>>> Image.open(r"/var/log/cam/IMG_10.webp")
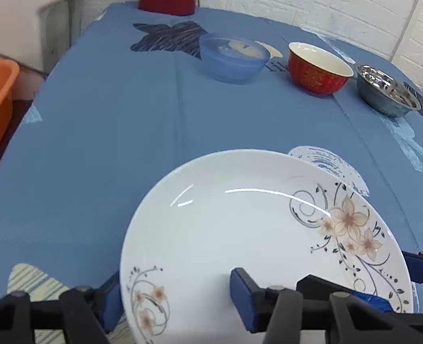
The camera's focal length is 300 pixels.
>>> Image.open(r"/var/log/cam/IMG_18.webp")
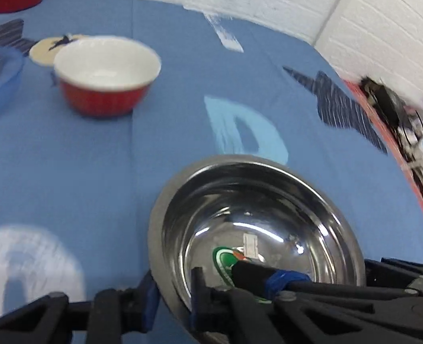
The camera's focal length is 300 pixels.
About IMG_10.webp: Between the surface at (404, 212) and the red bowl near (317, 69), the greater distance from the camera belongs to the red bowl near (317, 69).
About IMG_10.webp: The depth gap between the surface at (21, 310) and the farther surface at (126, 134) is 21.4 centimetres.
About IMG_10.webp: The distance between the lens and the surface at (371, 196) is 30.0 centimetres.
